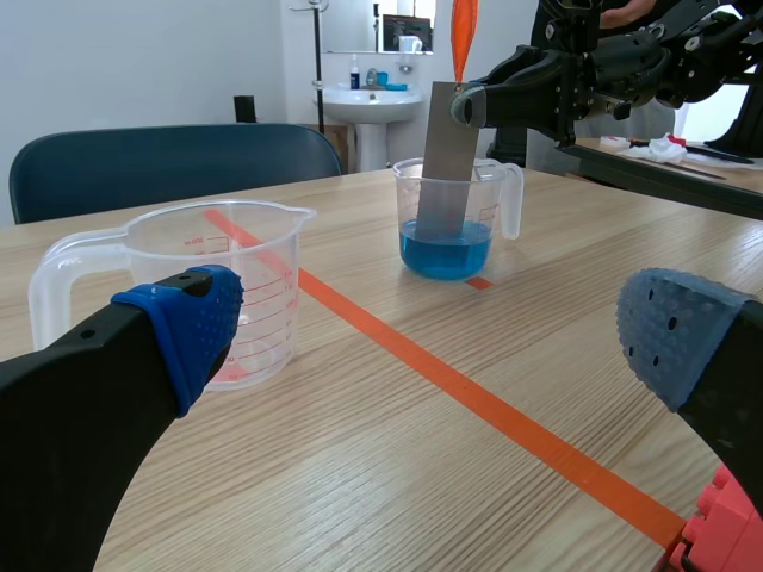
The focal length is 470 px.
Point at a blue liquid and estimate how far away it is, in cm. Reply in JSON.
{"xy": [457, 256], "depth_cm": 37.9}
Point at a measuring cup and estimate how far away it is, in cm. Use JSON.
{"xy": [446, 217], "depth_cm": 36.1}
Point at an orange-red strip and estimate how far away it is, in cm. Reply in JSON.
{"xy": [615, 493], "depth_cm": 20.3}
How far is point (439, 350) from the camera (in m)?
0.302
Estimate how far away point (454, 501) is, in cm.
19.8
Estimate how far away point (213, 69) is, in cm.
234.3
